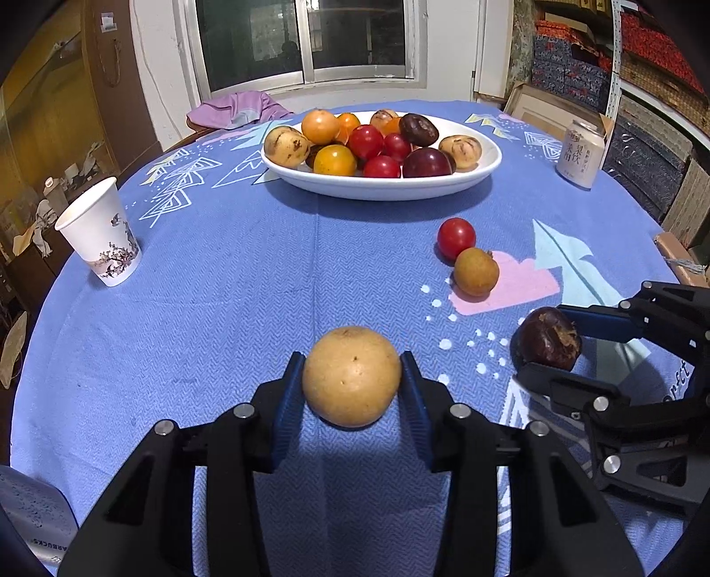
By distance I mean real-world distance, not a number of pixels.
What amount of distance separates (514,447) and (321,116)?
0.932ft

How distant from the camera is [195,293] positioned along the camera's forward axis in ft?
0.557

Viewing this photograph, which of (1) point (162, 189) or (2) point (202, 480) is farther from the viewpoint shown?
(1) point (162, 189)

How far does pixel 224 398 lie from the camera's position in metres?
0.121

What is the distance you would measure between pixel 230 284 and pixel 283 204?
97 mm

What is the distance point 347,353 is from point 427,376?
1.91 inches

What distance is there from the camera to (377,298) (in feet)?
0.520

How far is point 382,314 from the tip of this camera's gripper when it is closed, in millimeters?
36

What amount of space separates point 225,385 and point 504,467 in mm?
146

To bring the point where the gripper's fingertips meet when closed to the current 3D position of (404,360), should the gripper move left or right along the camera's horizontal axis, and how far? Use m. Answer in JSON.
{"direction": "right", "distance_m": 0.023}

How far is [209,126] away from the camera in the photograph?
80.8 centimetres

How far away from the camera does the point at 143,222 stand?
25.0cm

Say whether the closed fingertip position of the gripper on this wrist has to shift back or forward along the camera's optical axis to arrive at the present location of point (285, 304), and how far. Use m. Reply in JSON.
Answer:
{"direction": "forward", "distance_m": 0.028}

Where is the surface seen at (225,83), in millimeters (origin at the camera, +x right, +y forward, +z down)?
(-645, 983, -1075)

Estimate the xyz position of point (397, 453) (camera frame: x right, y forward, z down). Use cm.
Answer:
(2.0, 10.3, 7.0)

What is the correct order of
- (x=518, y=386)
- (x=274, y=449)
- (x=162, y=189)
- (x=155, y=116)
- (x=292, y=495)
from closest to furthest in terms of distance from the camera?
(x=274, y=449)
(x=292, y=495)
(x=518, y=386)
(x=162, y=189)
(x=155, y=116)

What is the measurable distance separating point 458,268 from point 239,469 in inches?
5.63

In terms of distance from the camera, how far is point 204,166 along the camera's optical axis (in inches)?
13.02

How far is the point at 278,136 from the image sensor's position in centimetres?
20.8

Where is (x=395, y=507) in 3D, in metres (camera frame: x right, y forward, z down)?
(0.018, 0.086, 0.090)

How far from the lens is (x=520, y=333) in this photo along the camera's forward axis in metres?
0.122

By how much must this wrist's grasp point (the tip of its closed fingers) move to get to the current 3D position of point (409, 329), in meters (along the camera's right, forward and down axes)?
(0.032, 0.014, -0.015)

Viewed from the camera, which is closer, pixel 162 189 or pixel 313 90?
pixel 162 189

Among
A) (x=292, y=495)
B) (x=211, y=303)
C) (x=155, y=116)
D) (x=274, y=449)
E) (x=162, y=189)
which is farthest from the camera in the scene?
(x=155, y=116)

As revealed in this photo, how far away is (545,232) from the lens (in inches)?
7.66

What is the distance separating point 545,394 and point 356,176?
21.1 cm

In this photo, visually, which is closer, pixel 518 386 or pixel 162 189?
pixel 518 386
